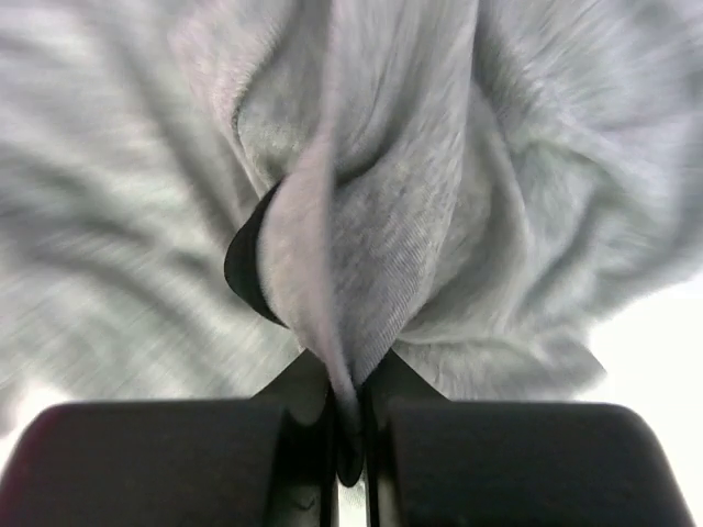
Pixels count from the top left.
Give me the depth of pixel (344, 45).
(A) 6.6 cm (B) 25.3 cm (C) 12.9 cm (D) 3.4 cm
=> (C)
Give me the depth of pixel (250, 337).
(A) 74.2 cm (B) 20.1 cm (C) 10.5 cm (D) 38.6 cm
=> (B)
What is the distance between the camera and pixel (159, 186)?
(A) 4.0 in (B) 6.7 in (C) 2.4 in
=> (B)
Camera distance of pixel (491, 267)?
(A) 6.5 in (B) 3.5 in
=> (A)
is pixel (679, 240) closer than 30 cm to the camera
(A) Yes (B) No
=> (A)
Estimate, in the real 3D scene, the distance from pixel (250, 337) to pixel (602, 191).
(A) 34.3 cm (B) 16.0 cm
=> (B)
